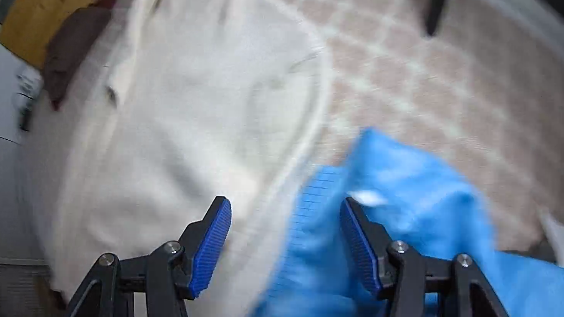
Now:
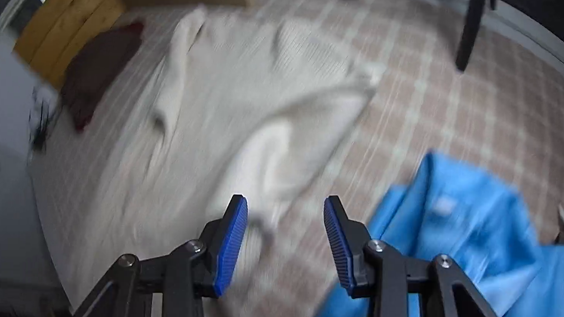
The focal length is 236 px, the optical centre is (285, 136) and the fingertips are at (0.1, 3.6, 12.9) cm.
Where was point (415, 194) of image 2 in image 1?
[341, 180]
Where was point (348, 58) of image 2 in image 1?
[294, 22]
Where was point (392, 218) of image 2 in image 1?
[312, 206]
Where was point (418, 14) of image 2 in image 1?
out of view
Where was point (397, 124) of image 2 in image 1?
[347, 96]
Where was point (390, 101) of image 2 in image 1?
[339, 69]
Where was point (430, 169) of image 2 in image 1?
[363, 152]
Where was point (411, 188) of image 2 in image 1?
[343, 171]
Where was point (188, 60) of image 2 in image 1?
[143, 33]
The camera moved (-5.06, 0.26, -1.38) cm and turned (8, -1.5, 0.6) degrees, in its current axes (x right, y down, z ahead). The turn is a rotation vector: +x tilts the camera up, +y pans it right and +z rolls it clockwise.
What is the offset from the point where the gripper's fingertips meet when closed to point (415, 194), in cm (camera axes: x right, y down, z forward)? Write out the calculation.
In image 1: (341, 180)
Lens distortion: too large to triangulate
Depth by eye ≈ 14.8 cm
Right of the camera ≈ 9.4 cm
Down from the camera ≈ 4.2 cm
From the fingertips = (right, down, depth) − fingertips = (9.4, 4.2, 14.8) − (0.1, 3.6, 12.9) = (9.3, 0.6, 1.9) cm
Between the fingers? no
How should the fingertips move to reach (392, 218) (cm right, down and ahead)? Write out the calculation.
In image 1: (312, 206)
Lens distortion: too large to triangulate
Depth by eye ≈ 15.2 cm
Right of the camera ≈ 7.7 cm
Down from the camera ≈ 6.0 cm
From the fingertips = (right, down, depth) − fingertips = (7.7, 6.0, 15.2) − (0.1, 3.6, 12.9) = (7.6, 2.4, 2.3) cm
Between the fingers? no
